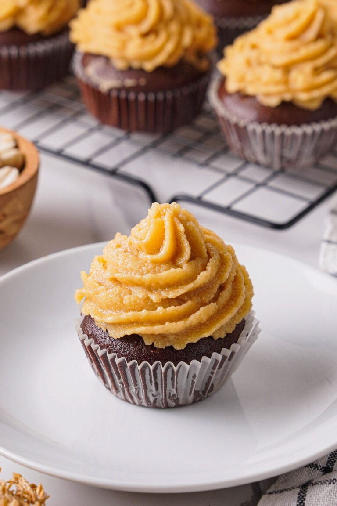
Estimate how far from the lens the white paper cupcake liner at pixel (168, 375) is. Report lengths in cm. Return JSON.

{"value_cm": 41.3}

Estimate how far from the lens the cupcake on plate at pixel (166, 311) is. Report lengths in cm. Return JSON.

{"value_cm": 40.2}

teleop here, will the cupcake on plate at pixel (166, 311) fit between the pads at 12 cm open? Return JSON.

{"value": true}

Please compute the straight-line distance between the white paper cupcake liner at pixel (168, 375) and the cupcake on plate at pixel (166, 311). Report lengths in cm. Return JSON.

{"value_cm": 2.8}

